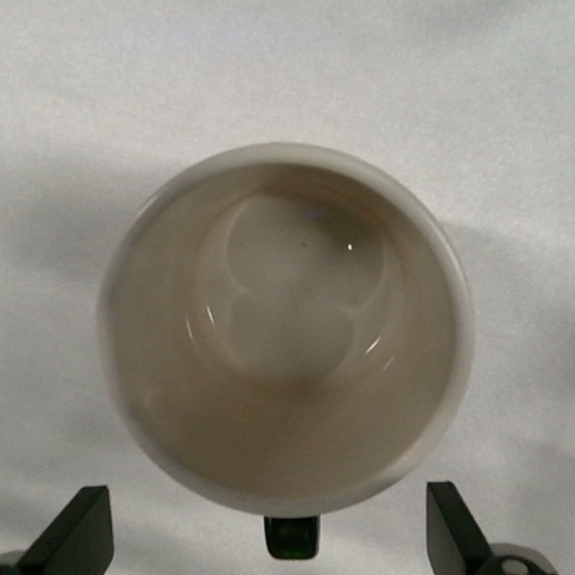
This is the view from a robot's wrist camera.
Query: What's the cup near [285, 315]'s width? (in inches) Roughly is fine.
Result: Around 5 inches.
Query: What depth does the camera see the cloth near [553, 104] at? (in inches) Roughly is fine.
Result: Around 8 inches.
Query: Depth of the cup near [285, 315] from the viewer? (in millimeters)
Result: Around 210 millimeters.
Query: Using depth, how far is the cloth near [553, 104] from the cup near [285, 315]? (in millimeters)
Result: Around 128 millimeters.
